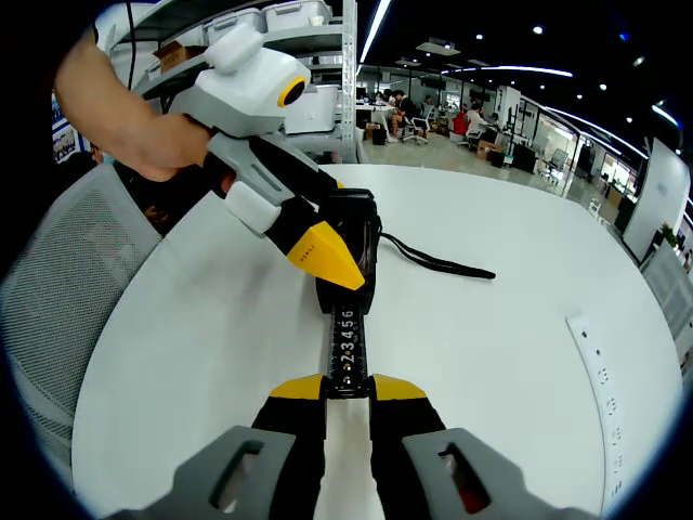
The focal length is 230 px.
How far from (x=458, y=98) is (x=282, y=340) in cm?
635.5

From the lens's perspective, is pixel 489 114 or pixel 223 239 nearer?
pixel 223 239

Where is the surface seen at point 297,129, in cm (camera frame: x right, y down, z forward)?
(-27.1, -69.9, 98.9)

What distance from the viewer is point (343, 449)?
112mm

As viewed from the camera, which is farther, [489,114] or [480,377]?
[489,114]

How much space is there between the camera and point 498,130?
11.006ft

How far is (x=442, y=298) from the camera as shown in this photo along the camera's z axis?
20.5 cm

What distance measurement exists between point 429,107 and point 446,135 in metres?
0.930

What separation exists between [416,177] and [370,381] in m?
0.438

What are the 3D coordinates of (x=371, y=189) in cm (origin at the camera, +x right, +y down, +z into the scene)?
(3.7, -13.7, 38.4)

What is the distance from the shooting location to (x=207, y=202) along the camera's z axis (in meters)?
0.380

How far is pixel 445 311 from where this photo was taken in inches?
7.63

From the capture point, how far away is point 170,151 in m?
0.112

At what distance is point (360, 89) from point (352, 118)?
448.2 centimetres

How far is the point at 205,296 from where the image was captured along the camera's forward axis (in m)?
0.203

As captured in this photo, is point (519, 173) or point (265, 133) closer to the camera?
point (265, 133)

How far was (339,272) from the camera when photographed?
14.2cm

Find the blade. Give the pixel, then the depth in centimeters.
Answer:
(347, 345), 13.1 centimeters
